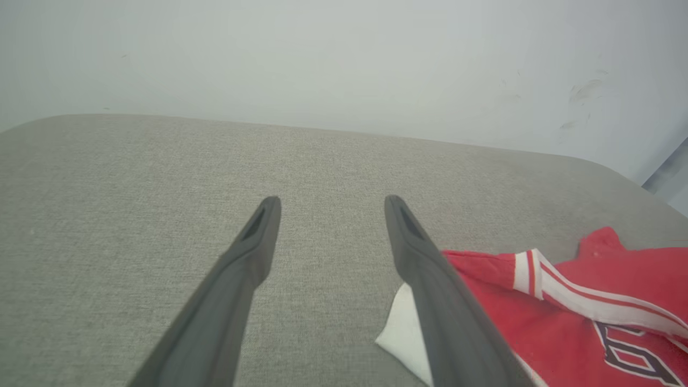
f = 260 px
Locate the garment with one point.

(x=570, y=316)

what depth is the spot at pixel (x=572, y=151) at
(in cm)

~74.9 centimetres

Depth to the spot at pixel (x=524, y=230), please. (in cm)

~28.4 centimetres

